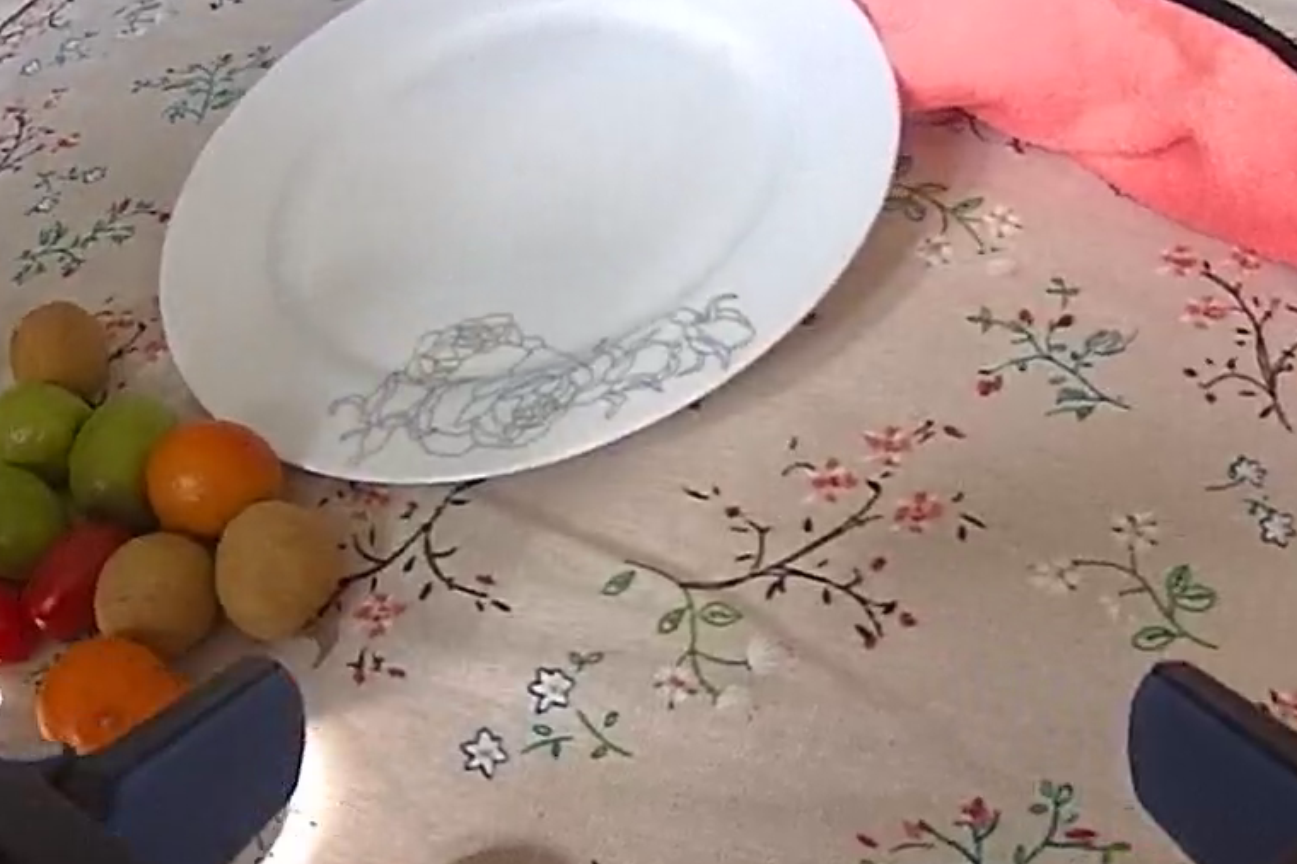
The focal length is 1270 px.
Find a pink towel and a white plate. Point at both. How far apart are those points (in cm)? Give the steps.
Pink towel: pixel (1116, 60), depth: about 31.3 cm
White plate: pixel (519, 207), depth: about 33.9 cm
Gap across the image: about 16.2 cm
Depth gap = 33.9 - 31.3 = 2.6 cm
Straight-line distance = sqrt(gap across the image^2 + depth gap^2) = sqrt(16.2^2 + 2.6^2) = 16.4 cm
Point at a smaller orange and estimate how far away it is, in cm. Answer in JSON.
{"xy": [111, 685], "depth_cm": 23.0}
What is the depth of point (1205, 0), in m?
0.295
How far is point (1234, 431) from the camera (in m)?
0.277
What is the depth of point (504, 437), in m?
0.278
